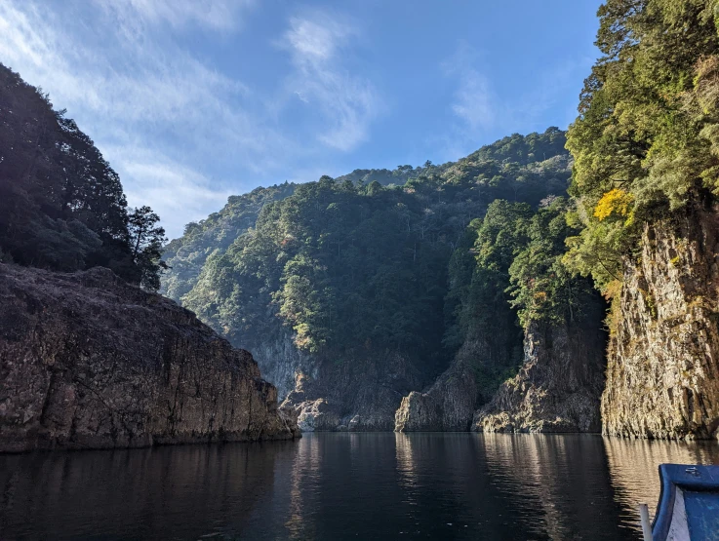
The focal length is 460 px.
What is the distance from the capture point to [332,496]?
1546 cm

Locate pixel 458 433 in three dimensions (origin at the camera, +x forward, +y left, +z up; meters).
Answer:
(64.38, -13.69, -22.64)

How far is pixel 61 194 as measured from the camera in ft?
183

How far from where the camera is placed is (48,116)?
54375mm

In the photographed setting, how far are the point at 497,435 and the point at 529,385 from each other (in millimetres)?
11755

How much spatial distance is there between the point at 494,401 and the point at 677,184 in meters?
47.6

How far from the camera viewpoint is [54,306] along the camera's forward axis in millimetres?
30797

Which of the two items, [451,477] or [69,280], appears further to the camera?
[69,280]

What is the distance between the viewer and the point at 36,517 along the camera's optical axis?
11.4 m

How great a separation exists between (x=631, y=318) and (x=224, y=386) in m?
36.4

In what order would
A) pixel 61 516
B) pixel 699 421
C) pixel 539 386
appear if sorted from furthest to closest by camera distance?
1. pixel 539 386
2. pixel 699 421
3. pixel 61 516

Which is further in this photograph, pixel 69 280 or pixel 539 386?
pixel 539 386

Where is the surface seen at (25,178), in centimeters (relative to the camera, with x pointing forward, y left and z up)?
(4538, 3268, 898)

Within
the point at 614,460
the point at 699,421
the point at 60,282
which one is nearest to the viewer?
the point at 614,460

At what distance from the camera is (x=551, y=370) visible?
210 feet

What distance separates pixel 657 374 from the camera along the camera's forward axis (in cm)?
3431

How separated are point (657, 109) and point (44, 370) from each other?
42.8m

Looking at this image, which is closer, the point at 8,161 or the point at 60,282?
the point at 60,282

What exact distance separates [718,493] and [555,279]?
61.1m

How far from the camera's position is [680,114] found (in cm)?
2919

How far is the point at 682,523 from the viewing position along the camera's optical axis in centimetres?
673

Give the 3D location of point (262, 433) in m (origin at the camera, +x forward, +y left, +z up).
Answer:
(47.59, 9.92, -16.74)

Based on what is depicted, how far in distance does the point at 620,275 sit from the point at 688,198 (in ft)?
45.1
